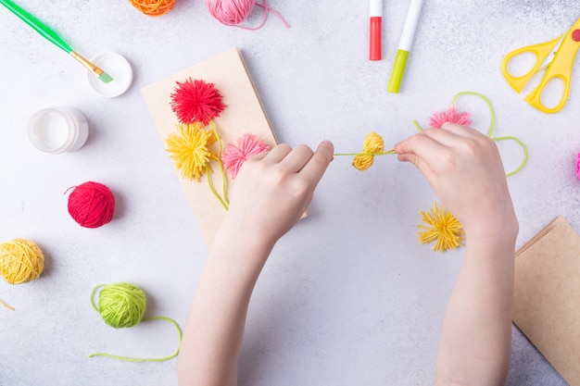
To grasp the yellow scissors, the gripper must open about 57 mm.
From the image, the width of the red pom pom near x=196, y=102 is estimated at 51 mm.
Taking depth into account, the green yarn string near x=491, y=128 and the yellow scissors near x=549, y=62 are 82 mm apart.
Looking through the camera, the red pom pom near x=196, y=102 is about 727 mm away.
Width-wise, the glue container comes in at 44 mm.
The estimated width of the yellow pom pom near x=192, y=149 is 46 mm.
